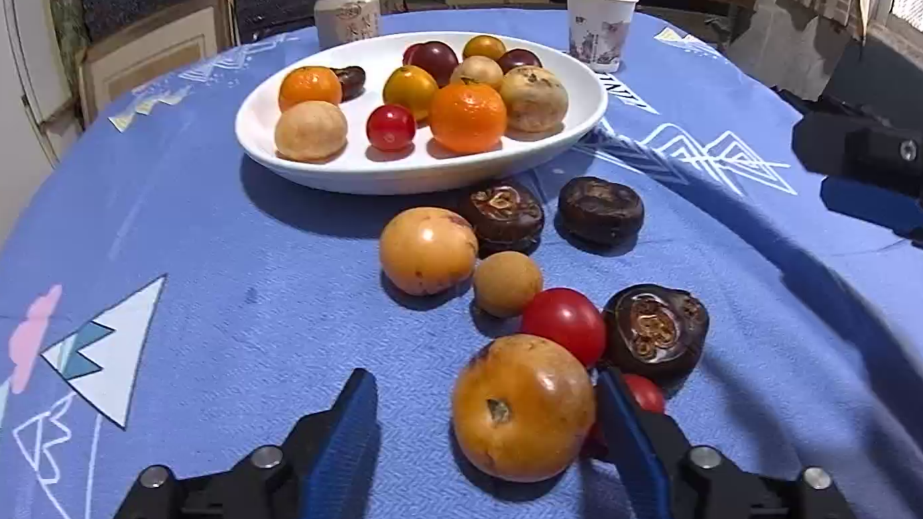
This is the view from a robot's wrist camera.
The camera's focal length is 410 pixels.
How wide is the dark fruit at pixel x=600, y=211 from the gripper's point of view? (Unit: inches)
~1.7 in
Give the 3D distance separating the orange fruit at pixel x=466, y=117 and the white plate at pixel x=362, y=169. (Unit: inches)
~2.8 in
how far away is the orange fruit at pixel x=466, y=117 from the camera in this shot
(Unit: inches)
~8.5 in
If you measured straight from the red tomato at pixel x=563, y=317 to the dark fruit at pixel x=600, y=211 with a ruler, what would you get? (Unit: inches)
~2.7 in
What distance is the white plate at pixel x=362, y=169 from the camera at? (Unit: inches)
~6.8 in
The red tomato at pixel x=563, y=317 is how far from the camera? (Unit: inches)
~5.5 in
